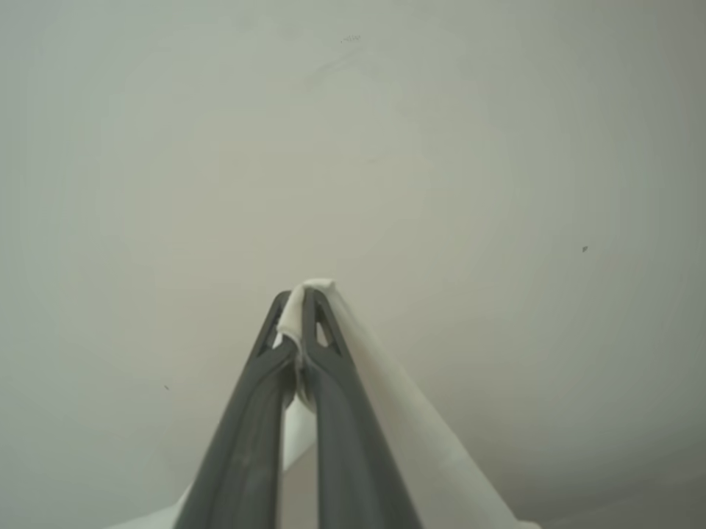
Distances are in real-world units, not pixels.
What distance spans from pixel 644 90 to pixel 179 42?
0.449 meters

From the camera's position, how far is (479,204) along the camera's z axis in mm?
393

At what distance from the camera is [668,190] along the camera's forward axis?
1.254 ft

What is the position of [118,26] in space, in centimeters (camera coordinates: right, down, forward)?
(-23.7, -24.3, 35.2)

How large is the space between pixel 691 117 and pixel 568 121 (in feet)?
0.378

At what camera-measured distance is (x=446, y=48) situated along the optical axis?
360mm

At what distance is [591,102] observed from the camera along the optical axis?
367 millimetres

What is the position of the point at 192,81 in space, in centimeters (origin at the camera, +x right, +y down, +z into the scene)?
(-16.5, -18.8, 36.5)

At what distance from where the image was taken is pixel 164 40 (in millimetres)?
357

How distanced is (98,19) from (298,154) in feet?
0.801

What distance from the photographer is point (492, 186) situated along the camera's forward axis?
0.388 m

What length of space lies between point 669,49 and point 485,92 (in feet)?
0.548

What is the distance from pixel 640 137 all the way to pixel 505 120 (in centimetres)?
12.8

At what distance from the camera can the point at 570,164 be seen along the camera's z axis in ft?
1.250

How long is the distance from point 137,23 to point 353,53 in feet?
0.720

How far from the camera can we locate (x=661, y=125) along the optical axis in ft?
1.214

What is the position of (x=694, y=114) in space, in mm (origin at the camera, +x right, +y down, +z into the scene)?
(322, -142, 368)

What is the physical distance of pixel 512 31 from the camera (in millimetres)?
355
